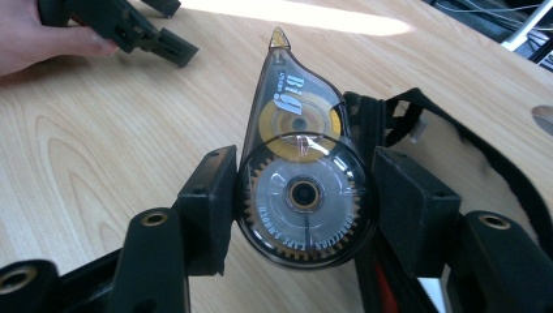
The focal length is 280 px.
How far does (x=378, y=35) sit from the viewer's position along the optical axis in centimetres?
34.6

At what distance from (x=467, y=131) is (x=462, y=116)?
14.0 centimetres

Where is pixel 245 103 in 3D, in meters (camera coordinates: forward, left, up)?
(0.262, 0.028, 0.048)

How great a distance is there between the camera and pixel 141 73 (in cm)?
26.9

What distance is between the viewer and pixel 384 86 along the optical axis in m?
0.296

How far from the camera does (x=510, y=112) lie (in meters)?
0.294

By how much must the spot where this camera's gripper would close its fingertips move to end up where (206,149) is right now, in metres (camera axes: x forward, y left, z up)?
(0.118, 0.065, 0.012)

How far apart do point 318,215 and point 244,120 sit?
0.579ft

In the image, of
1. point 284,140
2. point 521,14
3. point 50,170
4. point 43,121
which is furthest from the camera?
point 521,14

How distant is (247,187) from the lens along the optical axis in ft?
0.296

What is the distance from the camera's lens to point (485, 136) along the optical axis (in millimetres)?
272

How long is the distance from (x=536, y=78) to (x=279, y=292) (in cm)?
38.5

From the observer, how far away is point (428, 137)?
0.261m

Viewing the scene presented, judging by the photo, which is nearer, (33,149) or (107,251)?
(107,251)

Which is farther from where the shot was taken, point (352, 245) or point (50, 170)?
point (50, 170)

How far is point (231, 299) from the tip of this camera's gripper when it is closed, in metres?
0.108

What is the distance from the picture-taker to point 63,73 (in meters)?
0.259

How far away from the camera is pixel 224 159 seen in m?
0.091

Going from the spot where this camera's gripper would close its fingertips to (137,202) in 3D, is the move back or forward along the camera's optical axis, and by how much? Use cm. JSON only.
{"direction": "forward", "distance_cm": 8.8}

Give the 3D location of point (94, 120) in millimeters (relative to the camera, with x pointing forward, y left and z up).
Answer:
(234, 151, 29)

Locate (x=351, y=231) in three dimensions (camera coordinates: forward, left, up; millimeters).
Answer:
(87, -23, -23)

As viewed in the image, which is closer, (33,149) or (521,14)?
(33,149)

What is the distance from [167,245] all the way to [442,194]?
0.217 feet

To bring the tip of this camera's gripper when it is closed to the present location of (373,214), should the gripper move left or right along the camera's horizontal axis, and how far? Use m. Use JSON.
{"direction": "right", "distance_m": 0.022}

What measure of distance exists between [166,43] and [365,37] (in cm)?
23.0

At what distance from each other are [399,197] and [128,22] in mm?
233

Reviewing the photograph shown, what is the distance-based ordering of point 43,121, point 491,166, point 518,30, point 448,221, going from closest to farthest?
1. point 448,221
2. point 491,166
3. point 43,121
4. point 518,30
